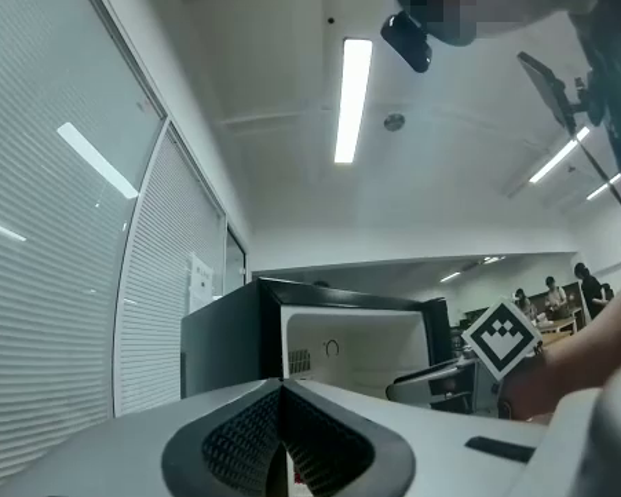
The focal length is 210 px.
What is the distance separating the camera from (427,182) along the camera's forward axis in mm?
3116

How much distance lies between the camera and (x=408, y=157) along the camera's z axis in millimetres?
2700

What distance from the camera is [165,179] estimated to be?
0.988 meters

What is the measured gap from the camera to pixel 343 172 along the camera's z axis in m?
2.915

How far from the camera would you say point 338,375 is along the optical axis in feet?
1.520

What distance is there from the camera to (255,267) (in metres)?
2.880

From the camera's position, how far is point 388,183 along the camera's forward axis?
312.6cm

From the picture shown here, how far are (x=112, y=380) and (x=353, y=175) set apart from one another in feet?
10.519

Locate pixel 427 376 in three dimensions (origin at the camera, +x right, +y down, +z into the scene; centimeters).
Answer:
(14.9, 15.0, 21.4)

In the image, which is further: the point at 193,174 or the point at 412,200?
the point at 412,200

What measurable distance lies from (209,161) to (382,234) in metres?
2.548

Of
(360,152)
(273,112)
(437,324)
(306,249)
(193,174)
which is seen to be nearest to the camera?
(437,324)

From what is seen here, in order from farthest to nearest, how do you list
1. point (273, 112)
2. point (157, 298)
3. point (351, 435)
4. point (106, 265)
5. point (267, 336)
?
point (273, 112)
point (157, 298)
point (106, 265)
point (267, 336)
point (351, 435)

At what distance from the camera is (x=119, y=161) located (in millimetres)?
626

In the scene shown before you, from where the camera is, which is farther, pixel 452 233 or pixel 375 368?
pixel 452 233

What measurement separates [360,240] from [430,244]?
1.187 m

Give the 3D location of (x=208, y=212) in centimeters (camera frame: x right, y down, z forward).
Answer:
(-82.7, -31.5, 158.9)

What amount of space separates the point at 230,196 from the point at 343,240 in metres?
1.709

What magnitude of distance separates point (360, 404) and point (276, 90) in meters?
2.372

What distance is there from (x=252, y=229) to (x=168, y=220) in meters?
2.050

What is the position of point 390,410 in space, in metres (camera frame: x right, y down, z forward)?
(0.034, 0.063, 0.067)

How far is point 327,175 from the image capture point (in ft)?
9.660

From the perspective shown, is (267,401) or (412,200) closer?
(267,401)
